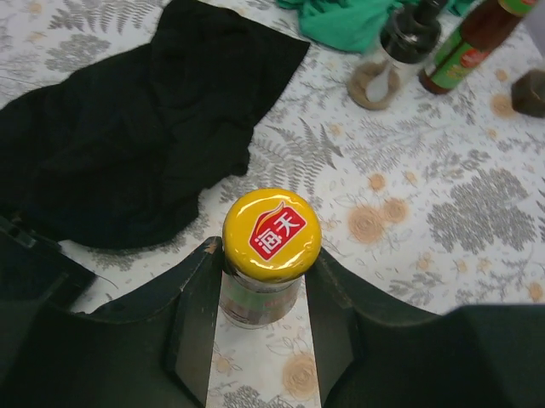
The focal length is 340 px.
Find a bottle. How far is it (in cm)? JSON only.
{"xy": [489, 25], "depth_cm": 34.5}
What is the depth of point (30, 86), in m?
0.369
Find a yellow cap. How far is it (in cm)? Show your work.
Location: (271, 227)
Endpoints: (223, 235), (320, 235)
Size in the image = 320 - 223 = 97 px
Physical size ~ 3.1 cm
Depth = focal length * physical size / size in the image = 340 * 3.1 / 97 = 10.9 cm
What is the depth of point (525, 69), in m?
0.484
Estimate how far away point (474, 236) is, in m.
0.390
